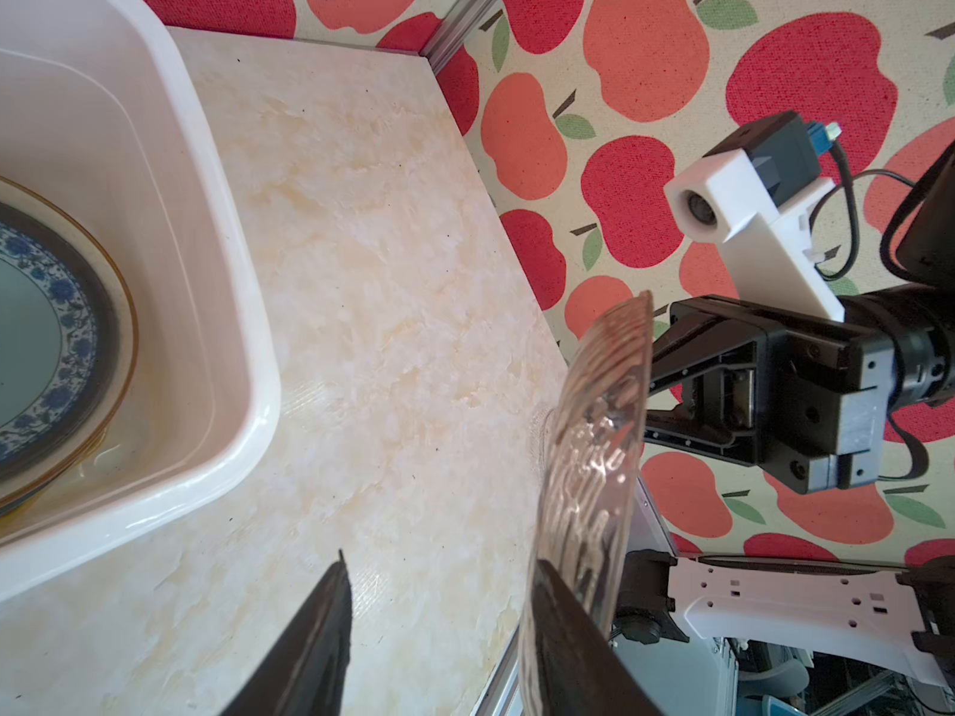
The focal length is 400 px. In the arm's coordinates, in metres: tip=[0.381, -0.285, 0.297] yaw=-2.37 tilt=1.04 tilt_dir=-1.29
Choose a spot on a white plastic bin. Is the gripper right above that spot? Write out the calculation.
White plastic bin: pixel (46, 90)
Where the gripper would land: (192, 548)
Error right in the picture ≈ -0.132 m
Error up in the picture ≈ 0.207 m
Picture right, in the arm's axes = (cos(yaw), sin(yaw)) = (cos(-2.37), sin(-2.37)) = (-0.717, -0.697)
Picture up, in the arm's axes = (-sin(yaw), cos(yaw)) = (0.697, -0.717)
Move = error right × picture right + error up × picture up = -0.132 × (-0.717, -0.697) + 0.207 × (0.697, -0.717) = (0.239, -0.056) m
New position = tip + move = (0.381, -0.285) + (0.239, -0.056) = (0.620, -0.341) m
Length of the move = √(0.239² + (-0.056)²) = 0.245 m
Lined up (within 0.02 m)? 0.245 ≥ 0.02, so no
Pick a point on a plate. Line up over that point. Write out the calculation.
Plate: pixel (6, 314)
Where the gripper would land: (192, 548)
Error right in the picture ≈ -0.125 m
Error up in the picture ≈ 0.115 m
Picture right, in the arm's axes = (cos(yaw), sin(yaw)) = (cos(-2.37), sin(-2.37)) = (-0.717, -0.697)
Picture up, in the arm's axes = (-sin(yaw), cos(yaw)) = (0.697, -0.717)
Move = error right × picture right + error up × picture up = -0.125 × (-0.717, -0.697) + 0.115 × (0.697, -0.717) = (0.170, 0.005) m
New position = tip + move = (0.381, -0.285) + (0.170, 0.005) = (0.551, -0.280) m
Length of the move = √(0.170² + 0.005²) = 0.170 m
Lined up to begin with (within 0.02 m)? 0.170 ≥ 0.02, so no
